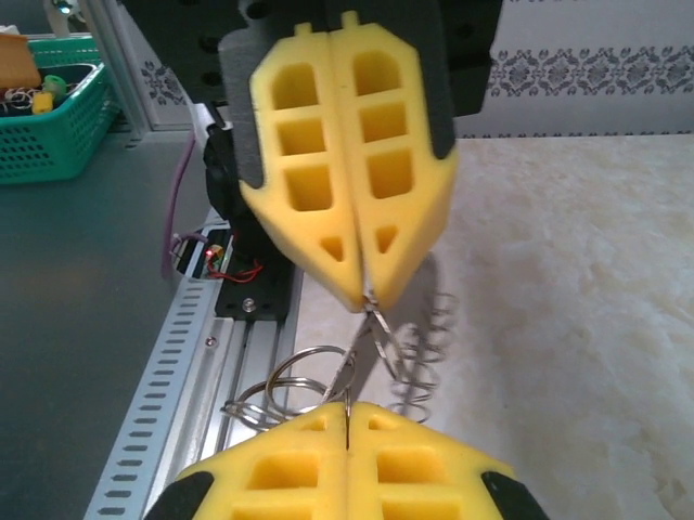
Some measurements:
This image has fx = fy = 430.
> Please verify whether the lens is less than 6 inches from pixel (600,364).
No.
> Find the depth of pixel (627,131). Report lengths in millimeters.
706 millimeters.
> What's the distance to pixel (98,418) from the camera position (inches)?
13 inches.
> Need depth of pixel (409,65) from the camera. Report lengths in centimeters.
10 centimeters.
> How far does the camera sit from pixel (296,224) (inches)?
4 inches.
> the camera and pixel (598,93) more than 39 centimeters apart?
Yes.
